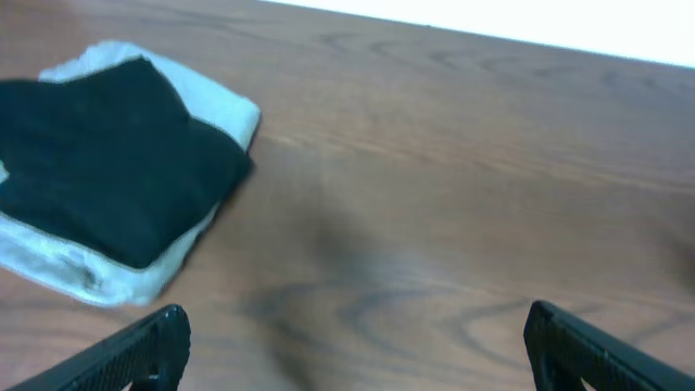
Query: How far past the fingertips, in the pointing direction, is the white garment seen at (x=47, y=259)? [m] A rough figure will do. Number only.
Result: 0.19
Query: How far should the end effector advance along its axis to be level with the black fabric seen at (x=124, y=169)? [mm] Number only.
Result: 221
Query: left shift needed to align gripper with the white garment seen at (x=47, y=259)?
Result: yes
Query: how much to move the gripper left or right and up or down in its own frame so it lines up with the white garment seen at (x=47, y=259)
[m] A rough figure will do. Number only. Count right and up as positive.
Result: [-0.28, -0.12]
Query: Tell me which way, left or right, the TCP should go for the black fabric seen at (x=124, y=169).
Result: left
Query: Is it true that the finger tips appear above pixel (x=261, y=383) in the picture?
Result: yes
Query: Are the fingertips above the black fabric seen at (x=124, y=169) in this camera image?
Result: no
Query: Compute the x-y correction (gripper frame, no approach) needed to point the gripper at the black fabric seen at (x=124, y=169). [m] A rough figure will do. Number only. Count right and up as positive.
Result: [-0.20, -0.05]
